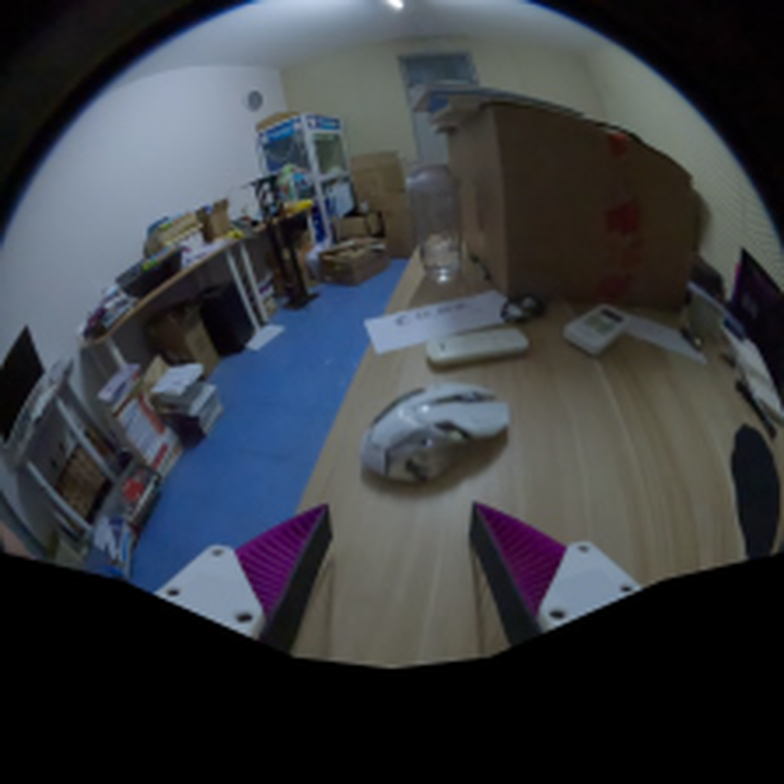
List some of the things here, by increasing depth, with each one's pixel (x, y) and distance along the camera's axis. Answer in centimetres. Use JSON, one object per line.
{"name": "wooden desk", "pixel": [628, 449], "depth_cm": 21.2}
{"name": "white computer mouse", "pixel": [421, 432], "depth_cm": 22.4}
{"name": "white air conditioner remote", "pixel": [600, 327], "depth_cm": 32.7}
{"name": "white remote control", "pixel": [460, 348], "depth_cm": 33.8}
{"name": "clear plastic jar", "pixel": [432, 187], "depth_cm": 40.5}
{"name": "white paper sheet", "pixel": [400, 330], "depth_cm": 41.4}
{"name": "cardboard box", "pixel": [176, 334], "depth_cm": 154.7}
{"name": "cardboard box", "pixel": [215, 218], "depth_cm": 172.5}
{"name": "cardboard box", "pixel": [355, 260], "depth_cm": 242.9}
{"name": "cardboard box", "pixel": [386, 173], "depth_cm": 255.3}
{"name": "cardboard box", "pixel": [362, 225], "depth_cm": 272.0}
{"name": "cardboard box", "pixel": [400, 239], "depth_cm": 292.9}

